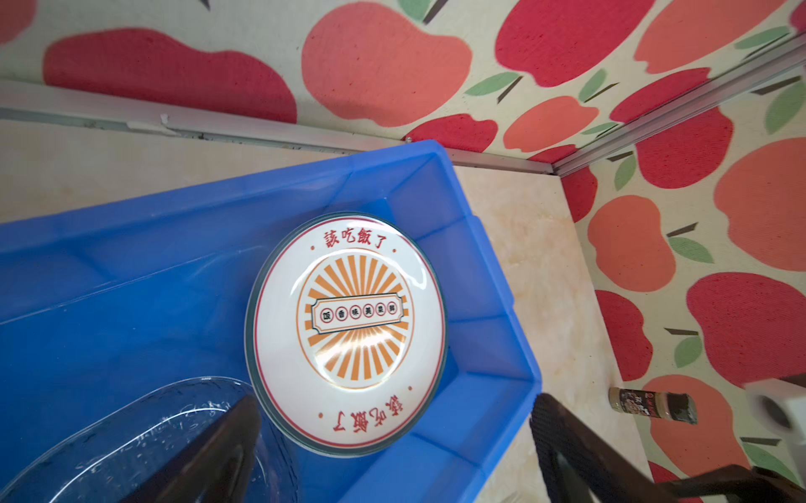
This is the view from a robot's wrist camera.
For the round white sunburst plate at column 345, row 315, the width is 17.5 centimetres.
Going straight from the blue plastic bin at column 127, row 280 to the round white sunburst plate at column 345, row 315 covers 15.1 centimetres.
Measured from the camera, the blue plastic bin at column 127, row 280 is 19.0 centimetres away.
